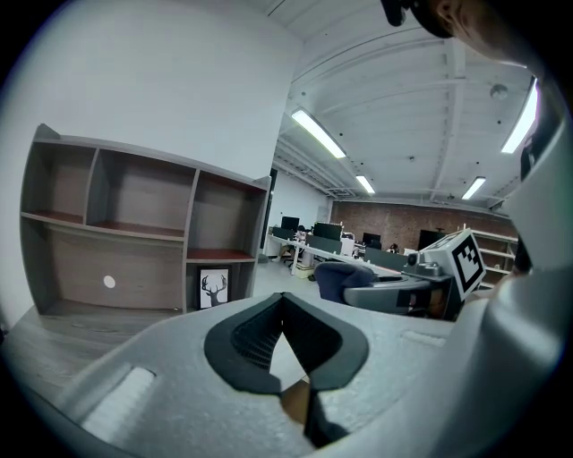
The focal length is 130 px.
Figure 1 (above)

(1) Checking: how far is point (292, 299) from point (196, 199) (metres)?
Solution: 0.53 m
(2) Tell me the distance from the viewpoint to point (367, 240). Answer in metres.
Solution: 4.33 m
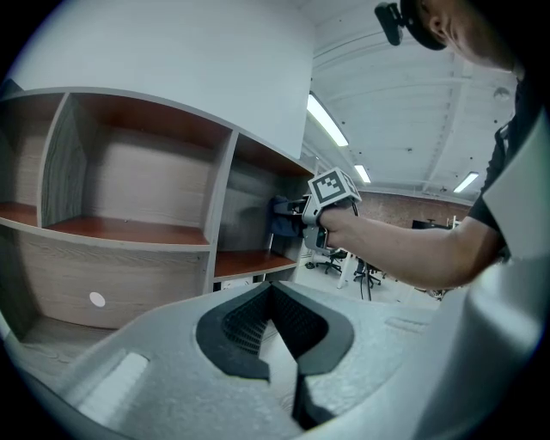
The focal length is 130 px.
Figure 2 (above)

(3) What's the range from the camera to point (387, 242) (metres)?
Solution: 0.17 m
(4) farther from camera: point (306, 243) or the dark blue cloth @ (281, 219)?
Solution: the dark blue cloth @ (281, 219)
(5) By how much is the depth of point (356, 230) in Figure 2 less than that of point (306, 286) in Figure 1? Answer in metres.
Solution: 2.36 m
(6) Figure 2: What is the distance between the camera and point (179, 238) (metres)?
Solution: 0.20 m
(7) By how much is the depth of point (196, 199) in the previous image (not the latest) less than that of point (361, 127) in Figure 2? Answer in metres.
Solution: 1.39 m
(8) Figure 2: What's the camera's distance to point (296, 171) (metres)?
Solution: 0.36 m
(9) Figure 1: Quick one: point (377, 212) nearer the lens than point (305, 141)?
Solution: no
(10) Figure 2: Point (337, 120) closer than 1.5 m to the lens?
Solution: no
